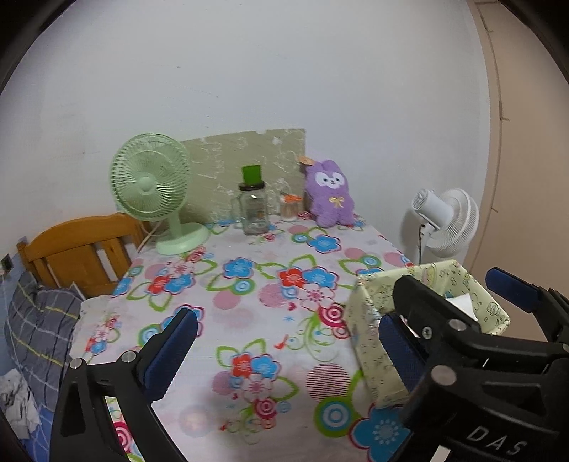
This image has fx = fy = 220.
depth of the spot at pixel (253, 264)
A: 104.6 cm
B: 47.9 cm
B
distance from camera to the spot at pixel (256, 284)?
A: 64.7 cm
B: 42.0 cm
B
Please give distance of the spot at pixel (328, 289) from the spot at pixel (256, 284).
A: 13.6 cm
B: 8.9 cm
A
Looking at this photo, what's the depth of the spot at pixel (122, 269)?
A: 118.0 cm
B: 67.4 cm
B
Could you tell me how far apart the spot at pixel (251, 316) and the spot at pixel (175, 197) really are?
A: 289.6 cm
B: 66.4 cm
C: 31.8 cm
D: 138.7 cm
C
